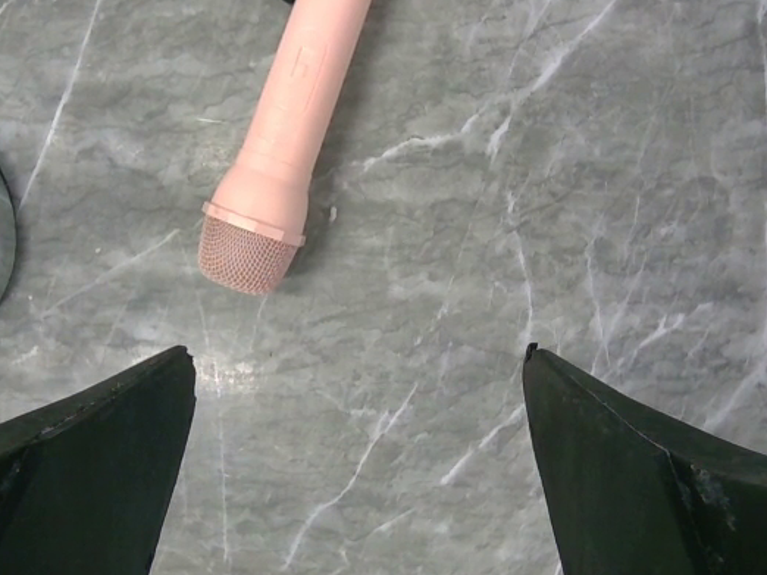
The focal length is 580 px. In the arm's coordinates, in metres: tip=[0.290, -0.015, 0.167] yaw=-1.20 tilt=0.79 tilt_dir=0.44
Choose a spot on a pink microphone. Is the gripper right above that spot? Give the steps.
Pink microphone: at (254, 215)
Spot straight below the gripper: (393, 298)
Error right in the picture ≈ -0.059 m
Error up in the picture ≈ 0.041 m
Picture right, in the arm's axes = (cos(yaw), sin(yaw)) = (cos(-1.20), sin(-1.20)) = (0.362, -0.932)
Picture up, in the arm's axes = (-sin(yaw), cos(yaw)) = (0.932, 0.362)
Move = error right · picture right + error up · picture up = -0.059 · (0.362, -0.932) + 0.041 · (0.932, 0.362) = (0.017, 0.070) m
New position = tip + move = (0.290, -0.015) + (0.017, 0.070) = (0.307, 0.055) m
Distance to move = √(0.017² + 0.070²) = 0.072 m
Lined up (within 0.02 m)? 0.072 ≥ 0.02, so no
